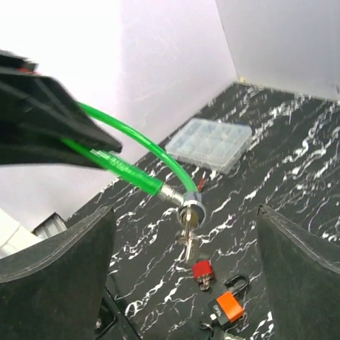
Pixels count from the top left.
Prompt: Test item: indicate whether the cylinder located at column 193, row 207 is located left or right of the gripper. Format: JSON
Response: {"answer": "right"}

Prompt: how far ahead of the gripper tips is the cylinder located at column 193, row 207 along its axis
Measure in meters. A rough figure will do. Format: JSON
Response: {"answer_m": 0.04}

